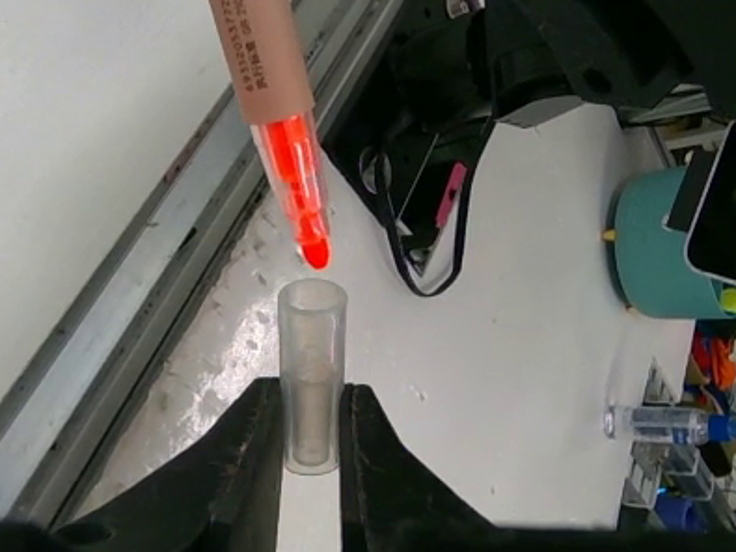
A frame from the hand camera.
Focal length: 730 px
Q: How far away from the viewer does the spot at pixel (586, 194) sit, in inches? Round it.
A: 27
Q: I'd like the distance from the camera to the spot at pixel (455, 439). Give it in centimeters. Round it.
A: 50
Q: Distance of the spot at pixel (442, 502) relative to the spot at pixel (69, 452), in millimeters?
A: 254
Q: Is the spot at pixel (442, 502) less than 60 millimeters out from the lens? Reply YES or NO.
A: NO
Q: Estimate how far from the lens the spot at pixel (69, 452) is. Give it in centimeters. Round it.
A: 30
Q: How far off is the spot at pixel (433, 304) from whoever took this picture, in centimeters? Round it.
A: 49
